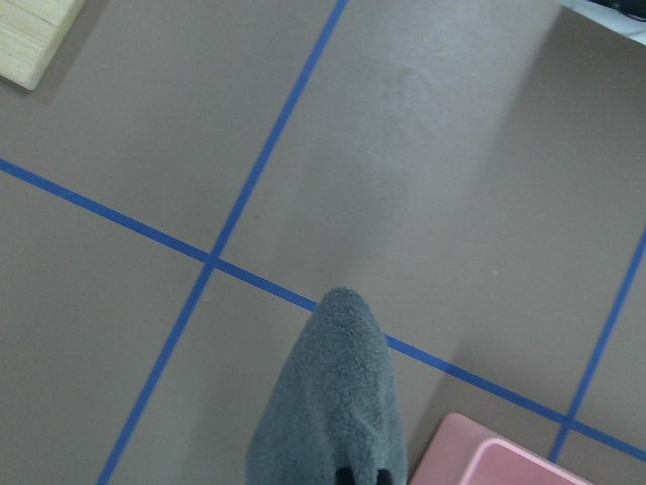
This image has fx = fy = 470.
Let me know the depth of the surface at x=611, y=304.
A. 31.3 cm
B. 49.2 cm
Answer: B
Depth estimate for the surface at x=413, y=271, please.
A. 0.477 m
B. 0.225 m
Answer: A
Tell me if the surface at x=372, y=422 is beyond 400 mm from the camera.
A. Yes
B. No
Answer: B
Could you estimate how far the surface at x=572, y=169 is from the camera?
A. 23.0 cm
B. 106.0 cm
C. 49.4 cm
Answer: C
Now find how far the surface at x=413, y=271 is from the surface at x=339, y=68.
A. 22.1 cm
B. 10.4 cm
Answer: A
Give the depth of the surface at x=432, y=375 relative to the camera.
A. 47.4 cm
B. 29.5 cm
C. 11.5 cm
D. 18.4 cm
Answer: A
